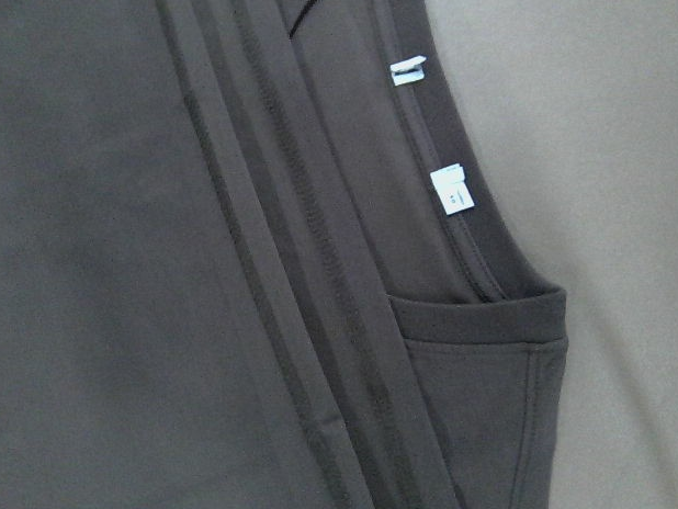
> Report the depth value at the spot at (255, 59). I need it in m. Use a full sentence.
The spot at (255, 59) is at a depth of 0.224m.
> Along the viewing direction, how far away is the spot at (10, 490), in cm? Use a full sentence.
Measured from the camera, the spot at (10, 490) is 23.2cm away.
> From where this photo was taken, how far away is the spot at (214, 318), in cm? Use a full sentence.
Seen from the camera, the spot at (214, 318) lies at a depth of 22.3cm.
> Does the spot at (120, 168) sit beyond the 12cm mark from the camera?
yes
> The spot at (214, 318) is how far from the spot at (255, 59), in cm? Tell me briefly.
Straight-line distance, the spot at (255, 59) to the spot at (214, 318): 11.5cm.
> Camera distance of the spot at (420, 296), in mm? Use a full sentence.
In this image, the depth of the spot at (420, 296) is roughly 209mm.
